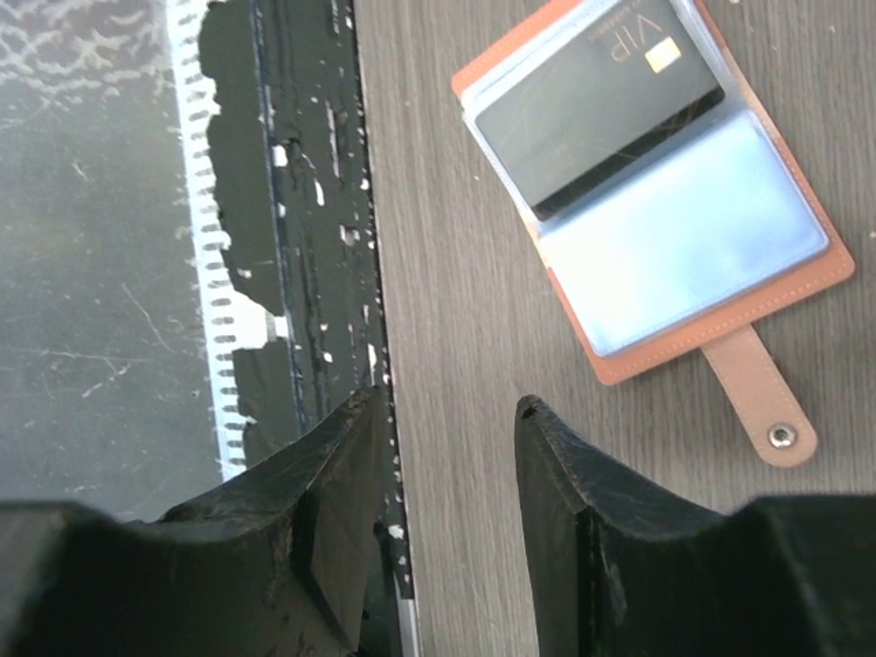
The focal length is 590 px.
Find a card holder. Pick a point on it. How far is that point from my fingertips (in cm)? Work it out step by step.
Where the fingertips would meet: pixel (446, 408), depth ~ 14.9 cm
Card holder: pixel (694, 252), depth ~ 23.3 cm
Forward = object depth - fingertip depth = 23.3 - 14.9 = 8.4 cm
Right of the fingertips ~ 9.6 cm
Down from the fingertips ~ -5.1 cm
Total distance = sqrt(forward**2 + right**2 + down**2) = sqrt(8.4**2 + 9.6**2 + (-5.1)**2) = 13.7 cm
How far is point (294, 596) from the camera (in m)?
0.069
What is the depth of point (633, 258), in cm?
24.3
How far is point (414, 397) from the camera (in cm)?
30.7
